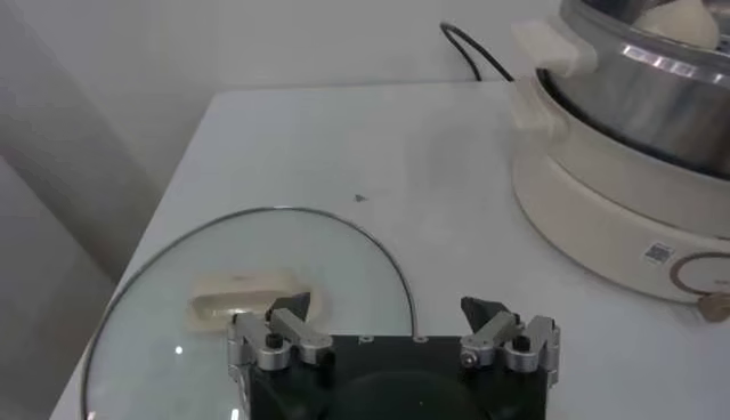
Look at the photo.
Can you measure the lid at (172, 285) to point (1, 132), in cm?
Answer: ~61.6 centimeters
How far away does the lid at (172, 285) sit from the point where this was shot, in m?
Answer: The lid at (172, 285) sits about 0.365 meters away.
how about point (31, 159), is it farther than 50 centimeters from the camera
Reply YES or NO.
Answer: YES.
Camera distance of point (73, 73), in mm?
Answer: About 615 millimeters.
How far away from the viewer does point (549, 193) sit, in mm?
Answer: The depth is 379 millimeters.
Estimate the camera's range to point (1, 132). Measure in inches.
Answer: I'd say 26.9 inches.
